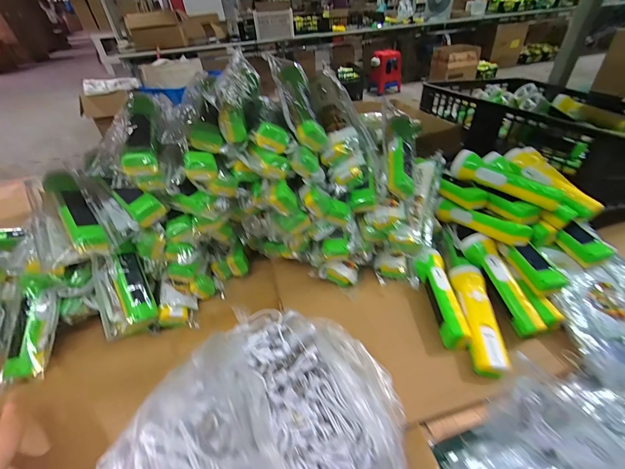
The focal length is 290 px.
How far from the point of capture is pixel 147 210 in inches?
16.68

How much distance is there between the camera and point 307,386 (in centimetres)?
39.3

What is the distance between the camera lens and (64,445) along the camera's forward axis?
0.38 m

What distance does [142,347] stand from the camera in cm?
46.9

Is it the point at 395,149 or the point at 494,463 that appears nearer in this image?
the point at 494,463

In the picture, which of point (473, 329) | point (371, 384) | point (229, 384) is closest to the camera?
point (229, 384)

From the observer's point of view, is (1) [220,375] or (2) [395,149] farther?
(2) [395,149]

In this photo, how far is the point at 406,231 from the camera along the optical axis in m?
0.48

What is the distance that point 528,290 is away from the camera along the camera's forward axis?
0.46 metres

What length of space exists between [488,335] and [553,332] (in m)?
0.14

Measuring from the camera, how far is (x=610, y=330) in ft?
1.38

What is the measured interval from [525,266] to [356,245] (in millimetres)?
267

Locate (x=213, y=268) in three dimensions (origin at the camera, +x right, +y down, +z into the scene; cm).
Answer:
(-19.0, 6.5, 56.1)

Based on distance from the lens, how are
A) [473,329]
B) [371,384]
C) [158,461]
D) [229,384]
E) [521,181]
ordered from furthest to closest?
[521,181] → [473,329] → [371,384] → [229,384] → [158,461]

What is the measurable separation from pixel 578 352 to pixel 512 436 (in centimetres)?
16.6

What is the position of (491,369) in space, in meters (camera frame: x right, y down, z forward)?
(0.238, 0.179, 0.389)

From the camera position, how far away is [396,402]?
37.6cm

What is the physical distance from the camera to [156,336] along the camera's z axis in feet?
1.58

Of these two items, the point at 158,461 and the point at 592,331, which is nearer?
the point at 158,461

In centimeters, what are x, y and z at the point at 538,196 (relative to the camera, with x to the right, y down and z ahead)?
(35.5, -5.9, 46.0)

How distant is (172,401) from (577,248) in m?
0.62

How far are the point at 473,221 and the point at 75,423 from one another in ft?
2.22

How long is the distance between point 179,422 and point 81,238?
11.50 inches
